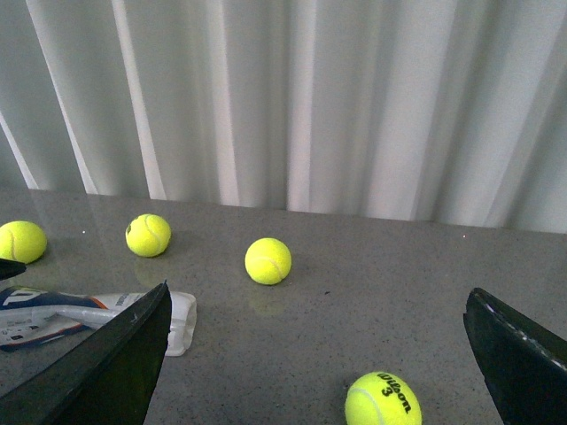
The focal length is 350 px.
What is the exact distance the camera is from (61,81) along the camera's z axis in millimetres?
608

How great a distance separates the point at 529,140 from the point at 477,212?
152 millimetres

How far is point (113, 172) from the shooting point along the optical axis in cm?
74.2

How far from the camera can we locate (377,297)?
500 millimetres

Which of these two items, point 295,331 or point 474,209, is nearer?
point 295,331

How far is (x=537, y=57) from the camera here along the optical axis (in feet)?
1.689

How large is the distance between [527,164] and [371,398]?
0.543 m

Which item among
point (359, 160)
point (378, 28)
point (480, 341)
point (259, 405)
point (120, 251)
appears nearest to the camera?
point (480, 341)

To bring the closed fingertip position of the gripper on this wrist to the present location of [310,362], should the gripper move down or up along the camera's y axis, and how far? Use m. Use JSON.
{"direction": "down", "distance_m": 0.145}

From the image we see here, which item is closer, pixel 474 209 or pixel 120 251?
pixel 120 251

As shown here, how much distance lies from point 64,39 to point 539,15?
73.2 cm

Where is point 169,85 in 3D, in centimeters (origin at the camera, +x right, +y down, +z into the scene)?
(-20.4, -23.5, 62.6)

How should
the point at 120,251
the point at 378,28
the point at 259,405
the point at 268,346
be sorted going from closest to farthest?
the point at 259,405, the point at 268,346, the point at 378,28, the point at 120,251

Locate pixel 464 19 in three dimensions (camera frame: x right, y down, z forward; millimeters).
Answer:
(269, -294, 520)

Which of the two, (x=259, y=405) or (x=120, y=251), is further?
(x=120, y=251)

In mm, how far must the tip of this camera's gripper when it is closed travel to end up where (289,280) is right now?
434

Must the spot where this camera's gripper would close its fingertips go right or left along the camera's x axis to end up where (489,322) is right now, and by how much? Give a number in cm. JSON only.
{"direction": "right", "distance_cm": 4.4}

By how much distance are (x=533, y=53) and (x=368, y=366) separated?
50.6 centimetres

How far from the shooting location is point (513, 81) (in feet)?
1.781

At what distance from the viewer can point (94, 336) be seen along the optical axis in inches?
3.03

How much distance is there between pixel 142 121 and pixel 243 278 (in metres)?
0.353

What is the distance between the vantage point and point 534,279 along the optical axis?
544mm

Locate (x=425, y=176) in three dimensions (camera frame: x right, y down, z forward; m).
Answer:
(0.264, -0.075, 0.657)

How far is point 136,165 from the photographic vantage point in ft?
2.402

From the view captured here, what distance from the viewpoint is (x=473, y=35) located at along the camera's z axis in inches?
21.15

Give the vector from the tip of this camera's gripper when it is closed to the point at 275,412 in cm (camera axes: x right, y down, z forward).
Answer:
(-1.6, 17.5, 25.4)

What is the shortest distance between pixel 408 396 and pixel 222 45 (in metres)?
0.538
